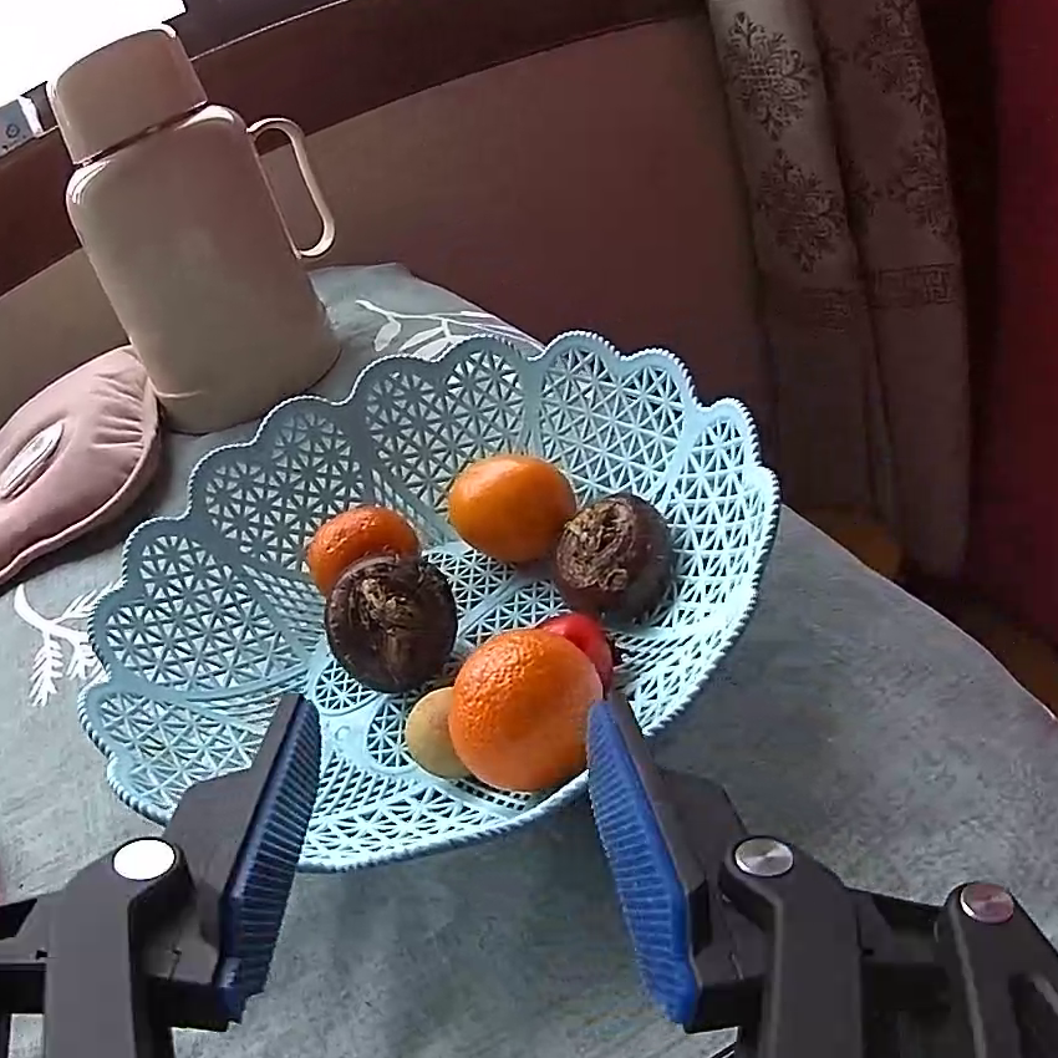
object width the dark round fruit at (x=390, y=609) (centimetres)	4.0
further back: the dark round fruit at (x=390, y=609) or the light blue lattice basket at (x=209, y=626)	light blue lattice basket
